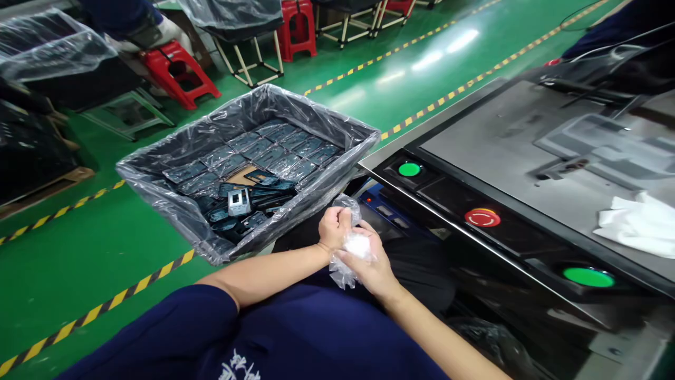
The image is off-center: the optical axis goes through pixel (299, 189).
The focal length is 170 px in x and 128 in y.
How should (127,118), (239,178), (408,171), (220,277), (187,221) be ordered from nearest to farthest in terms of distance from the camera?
(220,277) < (408,171) < (187,221) < (239,178) < (127,118)

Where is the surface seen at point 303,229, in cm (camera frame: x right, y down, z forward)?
(1.0, 15.1, 46.6)

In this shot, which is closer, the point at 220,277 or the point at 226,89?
the point at 220,277

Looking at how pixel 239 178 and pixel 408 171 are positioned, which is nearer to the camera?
pixel 408 171

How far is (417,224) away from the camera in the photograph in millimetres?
722

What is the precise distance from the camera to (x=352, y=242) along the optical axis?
0.926 feet

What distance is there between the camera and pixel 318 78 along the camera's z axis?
177.0 cm

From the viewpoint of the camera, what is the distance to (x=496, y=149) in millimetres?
298

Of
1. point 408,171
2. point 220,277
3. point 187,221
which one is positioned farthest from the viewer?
point 187,221

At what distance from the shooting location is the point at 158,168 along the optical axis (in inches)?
22.37

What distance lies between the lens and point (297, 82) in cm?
173.8

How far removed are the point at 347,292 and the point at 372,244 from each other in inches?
3.99

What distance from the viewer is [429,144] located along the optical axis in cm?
31.5

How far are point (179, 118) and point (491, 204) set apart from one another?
217.3cm

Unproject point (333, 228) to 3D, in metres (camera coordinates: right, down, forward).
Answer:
(0.062, 0.096, 0.304)

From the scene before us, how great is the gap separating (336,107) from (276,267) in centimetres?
260.4

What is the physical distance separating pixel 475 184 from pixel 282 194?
0.45m

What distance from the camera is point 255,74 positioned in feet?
5.25

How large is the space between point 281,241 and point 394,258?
0.933 feet

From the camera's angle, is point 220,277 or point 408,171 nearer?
point 220,277

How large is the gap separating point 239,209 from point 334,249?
1.067ft

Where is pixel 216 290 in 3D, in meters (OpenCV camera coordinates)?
(-0.114, 0.185, 0.227)

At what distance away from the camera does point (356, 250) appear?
26.8 cm
